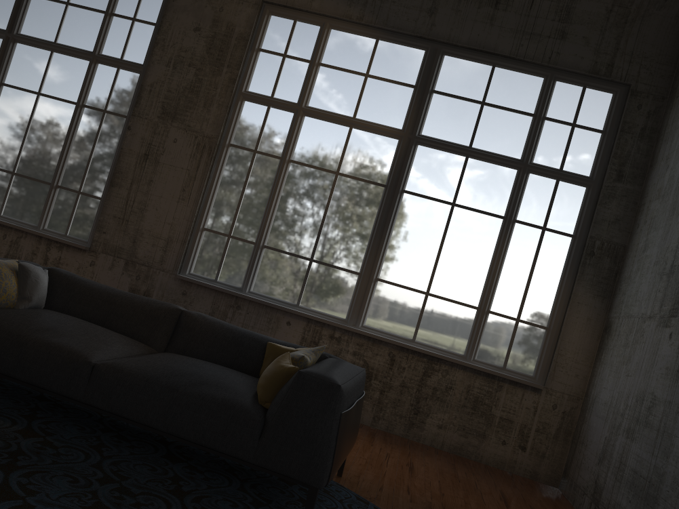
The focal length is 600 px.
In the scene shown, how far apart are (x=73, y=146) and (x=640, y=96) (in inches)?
257

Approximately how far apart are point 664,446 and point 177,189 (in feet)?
18.0

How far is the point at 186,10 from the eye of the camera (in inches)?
287

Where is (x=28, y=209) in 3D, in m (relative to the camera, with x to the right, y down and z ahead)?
(-3.79, -0.55, 7.36)

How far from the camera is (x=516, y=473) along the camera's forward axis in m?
6.25

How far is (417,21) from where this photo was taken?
22.7 ft

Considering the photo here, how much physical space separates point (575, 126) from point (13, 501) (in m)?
6.20

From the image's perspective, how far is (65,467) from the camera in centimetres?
310

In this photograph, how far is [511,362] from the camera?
6444 millimetres

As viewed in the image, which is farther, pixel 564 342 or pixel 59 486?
pixel 564 342

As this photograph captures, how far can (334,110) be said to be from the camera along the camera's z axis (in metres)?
6.99

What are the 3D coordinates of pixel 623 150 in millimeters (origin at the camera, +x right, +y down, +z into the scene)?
(3026, -1113, 6463)

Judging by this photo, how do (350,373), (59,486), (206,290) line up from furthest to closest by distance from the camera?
(206,290) > (350,373) > (59,486)

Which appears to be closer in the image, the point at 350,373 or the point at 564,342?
the point at 350,373

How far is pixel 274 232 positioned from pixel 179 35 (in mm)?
2648

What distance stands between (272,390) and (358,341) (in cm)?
325

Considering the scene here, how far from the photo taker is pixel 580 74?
21.9 ft

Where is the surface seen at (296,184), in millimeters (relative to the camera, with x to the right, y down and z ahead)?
(-501, -803, 6959)

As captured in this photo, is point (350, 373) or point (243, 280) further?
point (243, 280)

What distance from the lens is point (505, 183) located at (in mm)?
6658

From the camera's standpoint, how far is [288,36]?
7162mm

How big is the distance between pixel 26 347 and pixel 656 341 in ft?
15.1

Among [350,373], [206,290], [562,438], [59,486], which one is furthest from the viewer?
[206,290]
